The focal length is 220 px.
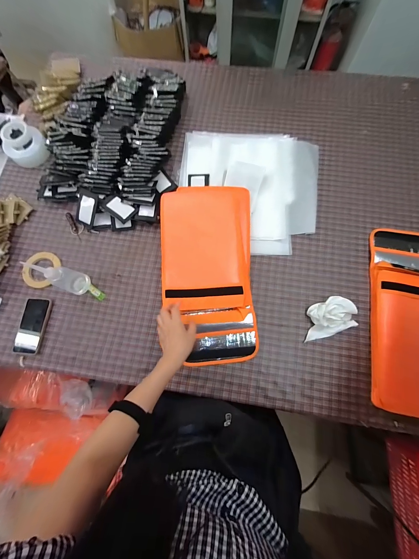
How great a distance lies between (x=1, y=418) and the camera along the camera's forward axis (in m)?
1.121

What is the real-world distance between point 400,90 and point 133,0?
71.19 inches

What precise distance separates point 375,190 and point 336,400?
2.197ft

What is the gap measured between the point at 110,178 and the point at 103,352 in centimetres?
54.5

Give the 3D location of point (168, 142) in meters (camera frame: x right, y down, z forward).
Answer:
(-0.148, -0.495, 0.806)

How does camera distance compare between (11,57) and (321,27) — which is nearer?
(321,27)

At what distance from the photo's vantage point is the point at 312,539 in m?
0.737

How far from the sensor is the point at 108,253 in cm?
72.8

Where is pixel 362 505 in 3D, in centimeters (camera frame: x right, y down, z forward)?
(66.7, 98.9, 97.8)

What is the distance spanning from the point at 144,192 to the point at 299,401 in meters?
0.763

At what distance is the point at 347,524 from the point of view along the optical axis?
2.376 feet

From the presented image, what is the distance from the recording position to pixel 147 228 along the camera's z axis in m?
0.742

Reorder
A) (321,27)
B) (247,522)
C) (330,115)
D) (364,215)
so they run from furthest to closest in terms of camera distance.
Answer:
(321,27) → (330,115) → (364,215) → (247,522)

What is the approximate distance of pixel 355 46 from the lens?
133.3cm

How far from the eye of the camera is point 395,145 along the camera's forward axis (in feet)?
2.575

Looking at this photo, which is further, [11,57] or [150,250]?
[11,57]

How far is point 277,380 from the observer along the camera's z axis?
60.6 cm

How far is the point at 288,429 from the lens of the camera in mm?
1182

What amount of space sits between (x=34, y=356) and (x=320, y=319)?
808 mm

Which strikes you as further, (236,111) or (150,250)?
(236,111)

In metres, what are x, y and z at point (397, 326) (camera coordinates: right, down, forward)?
(0.500, 0.124, 0.594)

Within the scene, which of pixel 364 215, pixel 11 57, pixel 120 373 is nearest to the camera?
pixel 120 373

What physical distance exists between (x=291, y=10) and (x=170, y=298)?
1791 mm
